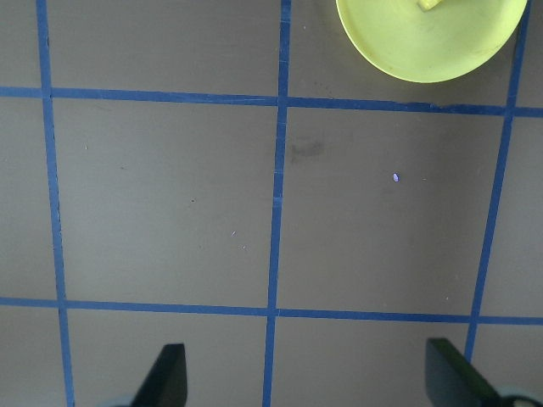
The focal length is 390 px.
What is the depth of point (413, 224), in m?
0.436
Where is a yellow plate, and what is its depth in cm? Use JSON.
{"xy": [432, 42], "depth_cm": 38.6}
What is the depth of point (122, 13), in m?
0.387
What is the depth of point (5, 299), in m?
0.457
